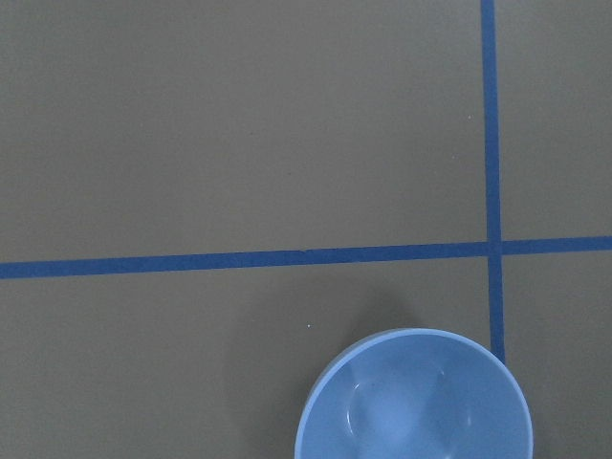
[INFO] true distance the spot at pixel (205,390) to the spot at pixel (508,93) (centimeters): 28.8
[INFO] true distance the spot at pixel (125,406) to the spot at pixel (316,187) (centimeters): 18.7
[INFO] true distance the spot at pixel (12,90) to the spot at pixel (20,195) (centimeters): 6.5
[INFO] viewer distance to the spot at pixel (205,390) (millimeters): 289
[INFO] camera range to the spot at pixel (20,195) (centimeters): 27.5
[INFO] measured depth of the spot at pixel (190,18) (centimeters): 28.5
